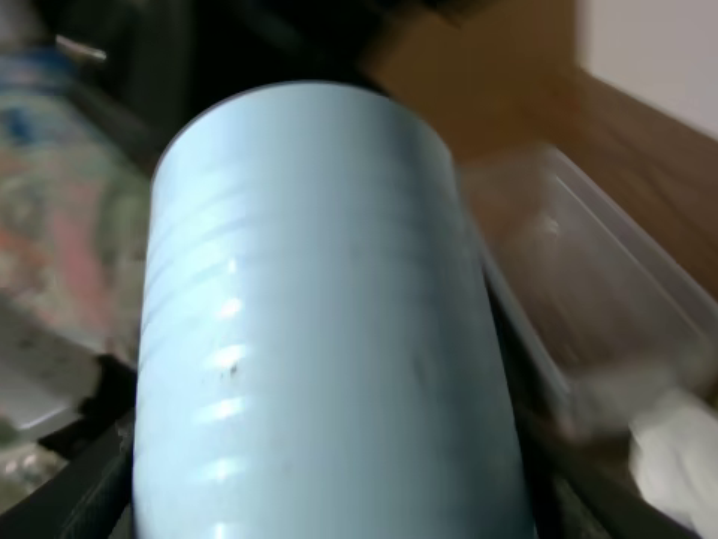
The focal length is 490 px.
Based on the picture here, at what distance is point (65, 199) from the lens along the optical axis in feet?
2.97

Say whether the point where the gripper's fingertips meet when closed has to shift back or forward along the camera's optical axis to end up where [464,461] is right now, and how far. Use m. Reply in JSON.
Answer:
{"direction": "back", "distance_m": 0.023}

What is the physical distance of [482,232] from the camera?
0.65 meters

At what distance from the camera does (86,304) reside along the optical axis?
3.422 feet

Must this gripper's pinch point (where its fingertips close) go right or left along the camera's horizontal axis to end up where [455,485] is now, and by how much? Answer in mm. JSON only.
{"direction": "right", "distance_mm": 18}

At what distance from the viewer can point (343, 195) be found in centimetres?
8.3

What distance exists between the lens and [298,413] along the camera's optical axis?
6.8 centimetres

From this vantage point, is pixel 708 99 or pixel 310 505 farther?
pixel 708 99

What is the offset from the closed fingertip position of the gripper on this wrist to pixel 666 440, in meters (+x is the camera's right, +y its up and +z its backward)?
(0.232, -0.093, -0.274)

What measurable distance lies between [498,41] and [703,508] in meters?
0.78

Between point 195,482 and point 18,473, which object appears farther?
point 18,473

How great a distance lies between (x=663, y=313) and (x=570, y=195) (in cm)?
18.2

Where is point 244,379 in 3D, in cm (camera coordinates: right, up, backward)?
(-1.7, -1.6, -7.1)

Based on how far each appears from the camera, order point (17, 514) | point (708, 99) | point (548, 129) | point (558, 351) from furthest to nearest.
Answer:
point (548, 129)
point (708, 99)
point (558, 351)
point (17, 514)

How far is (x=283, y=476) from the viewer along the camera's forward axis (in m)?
0.07

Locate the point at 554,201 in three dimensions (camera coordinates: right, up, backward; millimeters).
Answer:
(240, 84, -609)

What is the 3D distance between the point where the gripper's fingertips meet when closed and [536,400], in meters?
0.40

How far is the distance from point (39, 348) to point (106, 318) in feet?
2.57

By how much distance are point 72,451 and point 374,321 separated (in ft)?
1.39

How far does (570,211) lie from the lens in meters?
0.58

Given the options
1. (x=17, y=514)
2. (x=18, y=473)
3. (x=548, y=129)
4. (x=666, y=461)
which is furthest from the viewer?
(x=18, y=473)

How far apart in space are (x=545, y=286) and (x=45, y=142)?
33.78 inches

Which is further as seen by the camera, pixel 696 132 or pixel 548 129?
pixel 548 129

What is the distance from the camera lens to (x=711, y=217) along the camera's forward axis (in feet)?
1.84

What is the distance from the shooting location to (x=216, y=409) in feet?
0.23

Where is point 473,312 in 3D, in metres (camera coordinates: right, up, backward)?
(0.020, -0.008, -0.088)

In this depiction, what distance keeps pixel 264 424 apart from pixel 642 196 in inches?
26.46
